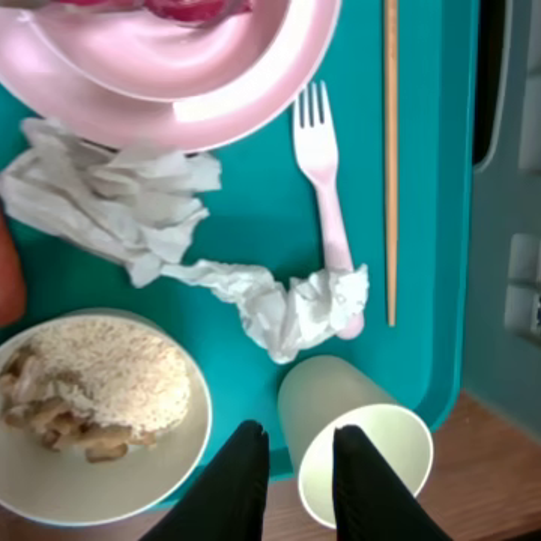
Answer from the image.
> If the gripper is at the image centre, which way, left or right, must it move in the image to reach the pink round plate at [158, 60]?
(a) left (b) right
(a)
> If the image were rotated by four quarter turns, would the pink round plate at [158, 60] sit on the right or left?
(a) left (b) right
(a)
